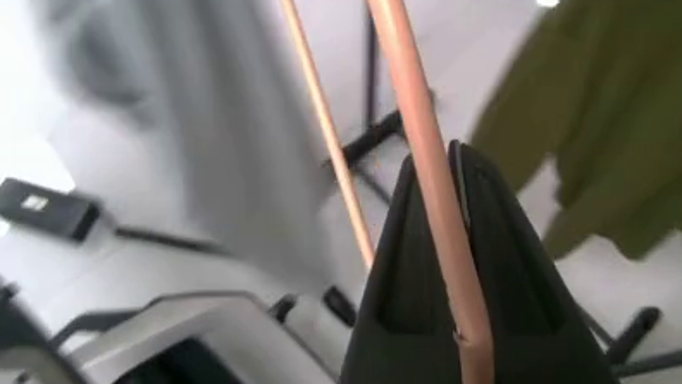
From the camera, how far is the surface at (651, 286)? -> About 1.201m.
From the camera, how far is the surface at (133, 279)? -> About 1.231m.
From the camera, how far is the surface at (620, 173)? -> About 0.568m.
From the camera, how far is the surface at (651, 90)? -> About 0.463m.
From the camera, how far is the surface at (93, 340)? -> About 0.929m.
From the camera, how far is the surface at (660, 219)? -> About 0.662m.
